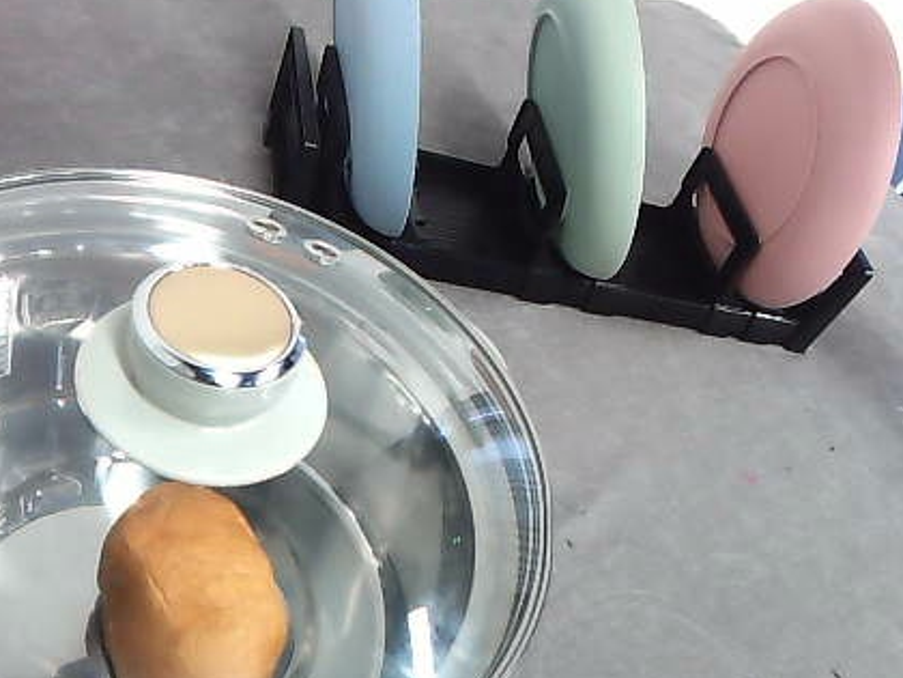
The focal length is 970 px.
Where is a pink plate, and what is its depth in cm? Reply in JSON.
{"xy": [803, 130], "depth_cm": 61.9}
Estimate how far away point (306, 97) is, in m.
0.576
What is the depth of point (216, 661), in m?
0.315
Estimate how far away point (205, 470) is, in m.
0.263
